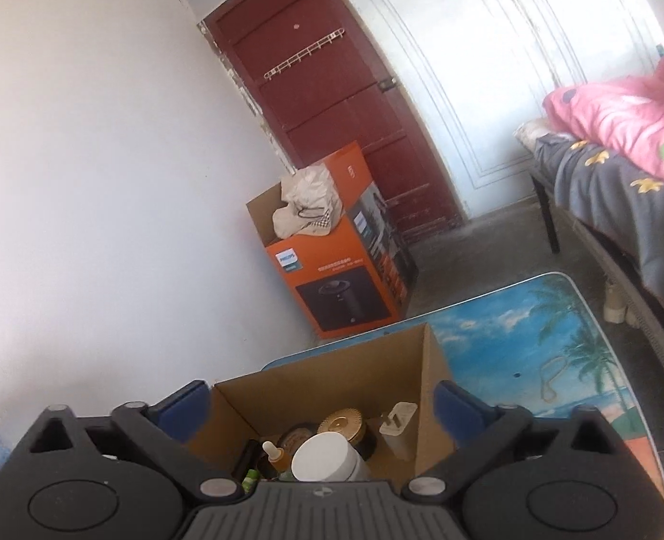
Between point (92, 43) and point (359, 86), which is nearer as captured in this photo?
point (92, 43)

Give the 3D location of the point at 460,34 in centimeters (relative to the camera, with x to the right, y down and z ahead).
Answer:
(65.8, -122.1, 145.6)

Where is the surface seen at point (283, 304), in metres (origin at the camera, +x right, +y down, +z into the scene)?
(-0.219, 0.154, 1.593)

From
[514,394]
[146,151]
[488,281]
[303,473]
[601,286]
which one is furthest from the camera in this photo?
[488,281]

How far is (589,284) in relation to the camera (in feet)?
3.262

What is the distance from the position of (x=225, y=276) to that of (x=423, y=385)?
1197 millimetres

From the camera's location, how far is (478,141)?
1.708m

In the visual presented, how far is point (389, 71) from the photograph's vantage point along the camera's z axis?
1659mm

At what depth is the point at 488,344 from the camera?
1.351 ft

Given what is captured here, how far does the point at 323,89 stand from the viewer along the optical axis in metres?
1.801

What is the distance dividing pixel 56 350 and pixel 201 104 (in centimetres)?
134.2

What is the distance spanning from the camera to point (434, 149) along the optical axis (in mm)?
1800

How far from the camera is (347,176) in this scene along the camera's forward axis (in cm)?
136.2

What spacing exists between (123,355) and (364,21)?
6.115 feet

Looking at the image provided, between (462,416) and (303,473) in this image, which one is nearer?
(462,416)

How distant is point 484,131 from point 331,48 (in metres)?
0.924

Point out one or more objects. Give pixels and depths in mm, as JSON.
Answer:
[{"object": "red door", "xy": [326, 93], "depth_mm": 1806}, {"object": "orange appliance carton", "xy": [341, 279], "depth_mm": 1427}, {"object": "white jar", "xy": [326, 461], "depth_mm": 237}, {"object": "white plug adapter", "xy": [398, 425], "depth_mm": 308}, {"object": "box", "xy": [326, 370], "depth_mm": 384}]

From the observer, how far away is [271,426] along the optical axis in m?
0.450
